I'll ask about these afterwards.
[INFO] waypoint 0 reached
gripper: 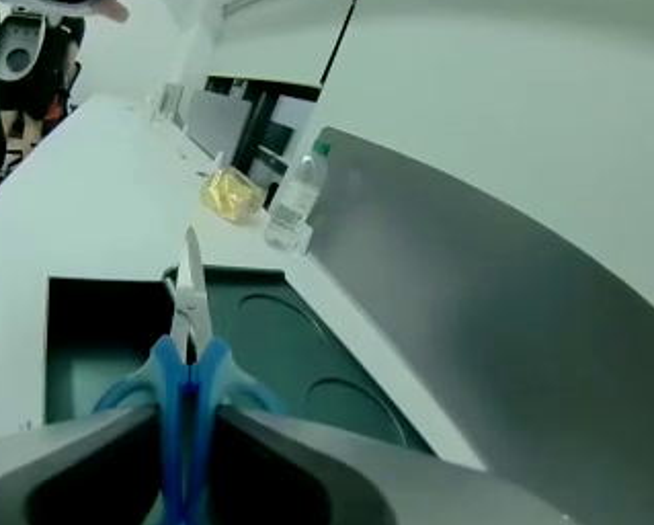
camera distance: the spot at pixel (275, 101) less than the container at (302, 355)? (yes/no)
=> no
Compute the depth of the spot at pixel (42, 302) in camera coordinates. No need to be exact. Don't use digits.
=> twenty-one centimetres
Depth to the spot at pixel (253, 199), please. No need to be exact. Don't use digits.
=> sixty-seven centimetres
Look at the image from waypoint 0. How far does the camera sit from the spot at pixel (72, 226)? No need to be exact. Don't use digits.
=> thirty-three centimetres
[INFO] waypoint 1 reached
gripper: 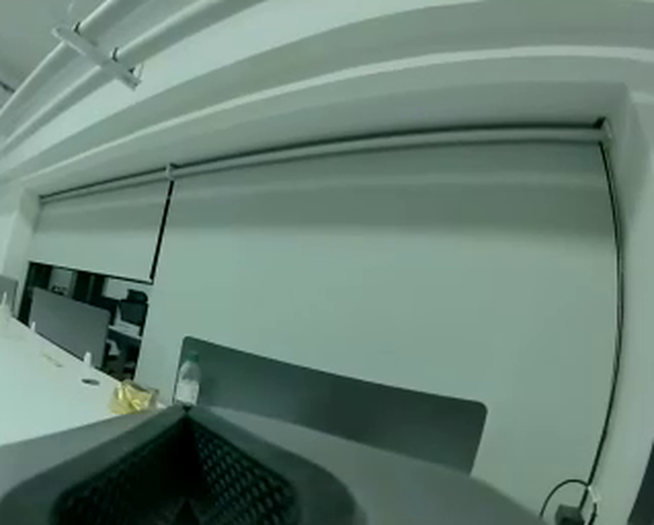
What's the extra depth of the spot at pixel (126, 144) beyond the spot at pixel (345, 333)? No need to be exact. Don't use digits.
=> thirty centimetres
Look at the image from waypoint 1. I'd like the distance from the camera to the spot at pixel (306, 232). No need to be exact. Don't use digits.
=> one hundred seventeen centimetres
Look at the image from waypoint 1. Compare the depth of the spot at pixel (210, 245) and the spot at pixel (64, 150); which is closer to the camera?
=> the spot at pixel (210, 245)
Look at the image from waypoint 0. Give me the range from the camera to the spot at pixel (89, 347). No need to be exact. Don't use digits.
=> twenty centimetres
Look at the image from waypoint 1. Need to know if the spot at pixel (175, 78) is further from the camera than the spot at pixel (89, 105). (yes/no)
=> no
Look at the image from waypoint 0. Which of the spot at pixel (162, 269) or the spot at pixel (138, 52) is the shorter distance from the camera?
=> the spot at pixel (162, 269)
